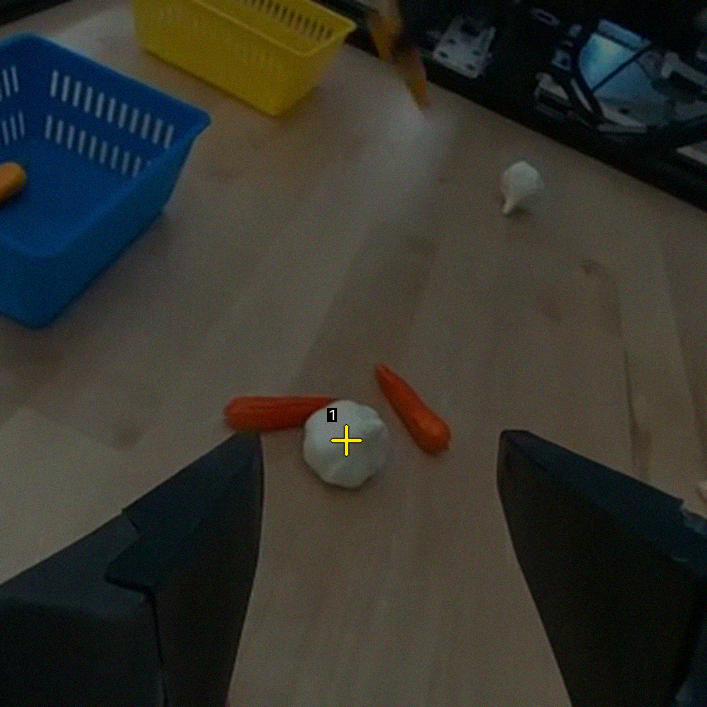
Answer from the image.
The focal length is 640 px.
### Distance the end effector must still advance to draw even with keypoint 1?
140 millimeters

